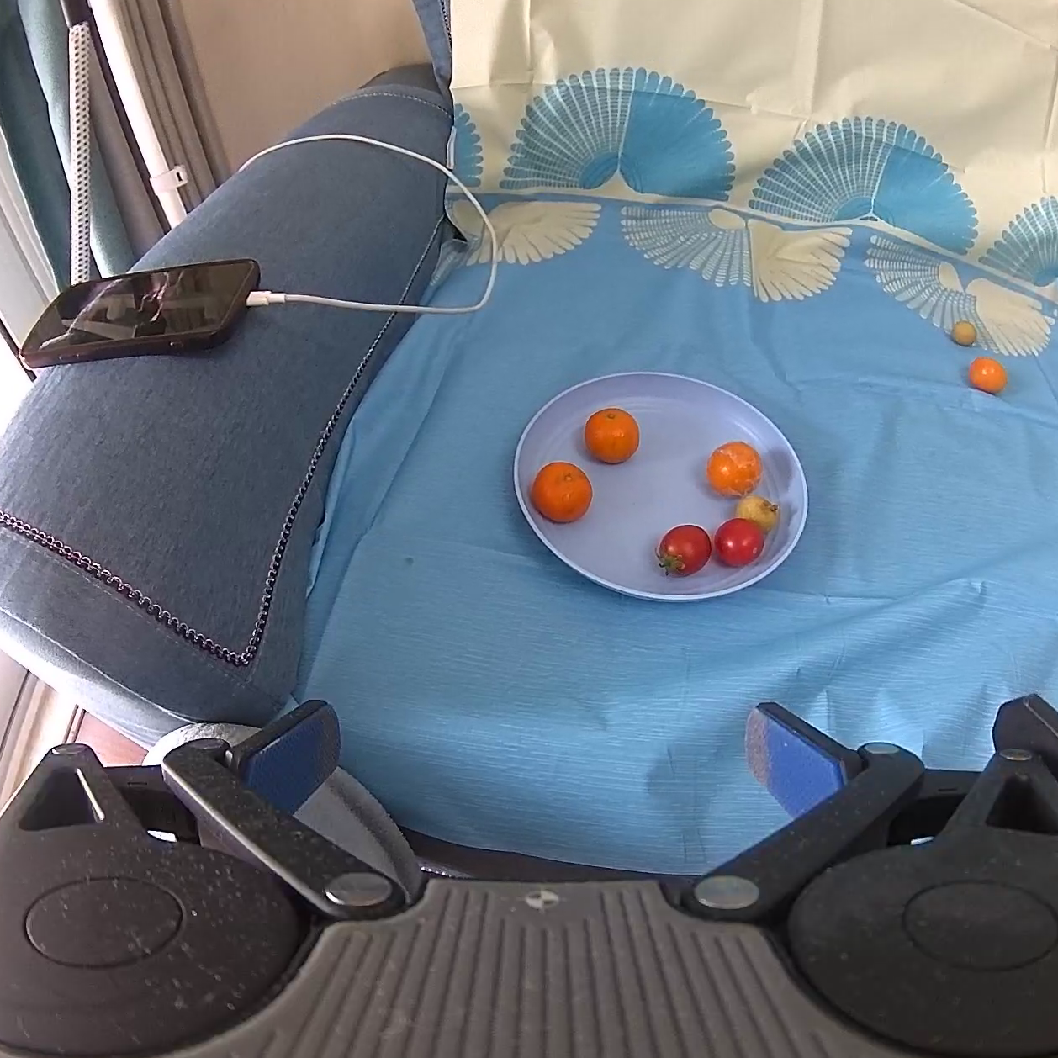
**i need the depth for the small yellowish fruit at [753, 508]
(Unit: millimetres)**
384

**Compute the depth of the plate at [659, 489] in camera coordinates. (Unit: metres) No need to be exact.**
0.41

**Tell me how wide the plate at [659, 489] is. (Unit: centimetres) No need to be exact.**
19

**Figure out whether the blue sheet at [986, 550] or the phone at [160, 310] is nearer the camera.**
phone

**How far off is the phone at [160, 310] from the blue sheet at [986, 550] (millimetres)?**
574

